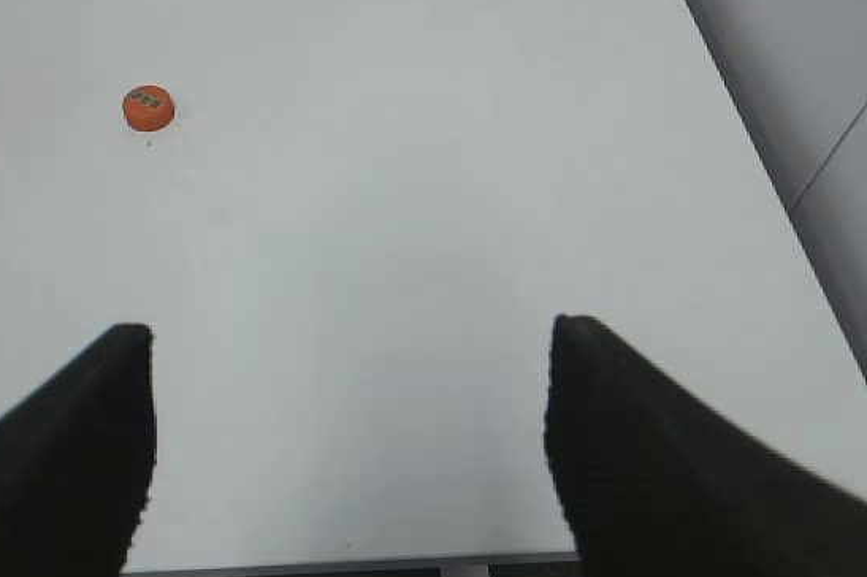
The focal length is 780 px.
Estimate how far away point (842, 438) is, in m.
0.363
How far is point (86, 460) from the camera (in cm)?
9.2
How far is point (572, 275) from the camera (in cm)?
41.5
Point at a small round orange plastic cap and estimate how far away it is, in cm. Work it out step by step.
Pixel: (149, 110)
Endpoints: (122, 108), (173, 108)
Size in pixels = 173 - 122 = 51 px
Real size ~ 3.0 cm
Depth = focal length * real size / size in pixels = 780 * 3.0 / 51 = 45.9 cm
